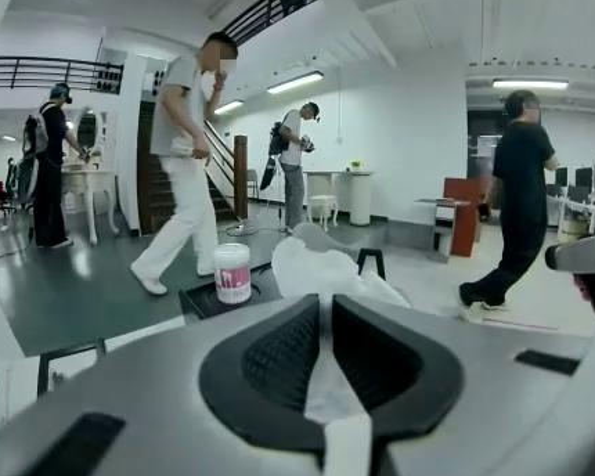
(1) Tell me whether pixel (x=475, y=180) is closer to the camera than pixel (x=325, y=105).
A. No
B. Yes
Solution: B. Yes
(2) Pixel (x=389, y=119) is how far from the camera?
A. 521 centimetres
B. 260 centimetres
C. 1045 centimetres
Solution: B. 260 centimetres
(3) What's the camera's distance to pixel (x=379, y=96)?
A. 258 centimetres
B. 147 centimetres
Solution: A. 258 centimetres
(4) Pixel (x=475, y=180) from pixel (x=352, y=105), distance?
A. 139 centimetres
B. 224 centimetres
Solution: B. 224 centimetres
(5) the depth at pixel (x=428, y=80)?
A. 407 centimetres
B. 206 centimetres
C. 804 centimetres
Solution: B. 206 centimetres
